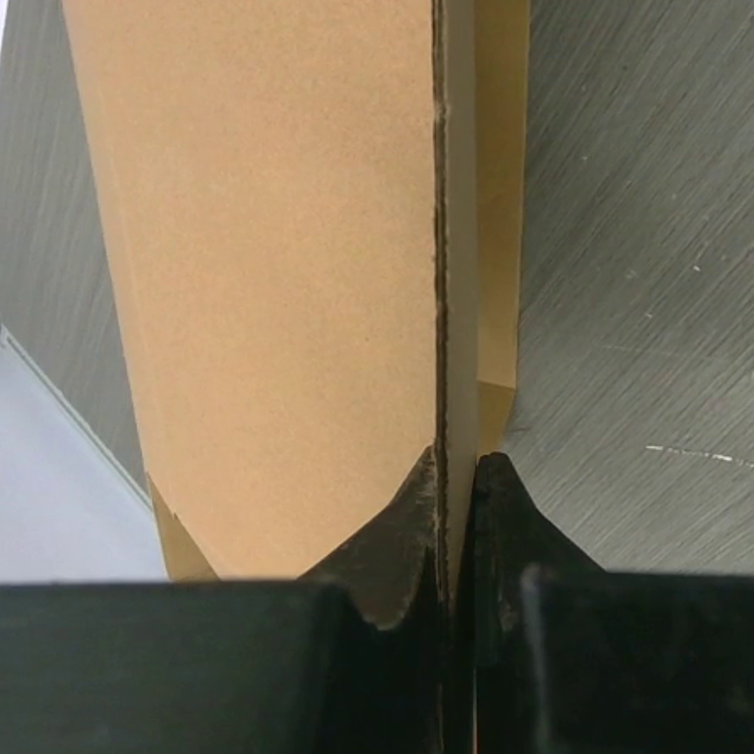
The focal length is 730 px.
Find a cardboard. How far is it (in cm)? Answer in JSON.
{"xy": [276, 75], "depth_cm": 20.3}
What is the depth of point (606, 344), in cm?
39.4
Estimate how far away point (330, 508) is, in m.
0.248
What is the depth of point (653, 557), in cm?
42.0
